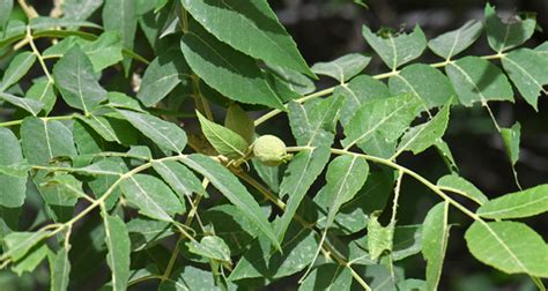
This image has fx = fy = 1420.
Is the green walnut fruit more than 1 cm in width? Answer yes or no.
yes
Is the shaded leaf at pixel 78,81 more than 3.3 cm in width? Answer yes or no.
no
Tell me the actual length of the green leaflet at pixel 309,158. (Unit: centimetres) Roughly is fine.
approximately 8 cm
What's the camera's distance to the shaded leaf at pixel 78,81 (centimetres)? Roughly is fine.
approximately 83 cm
Range to the green leaflet at pixel 309,158 (centimetres)? Roughly is fine.
approximately 77 cm
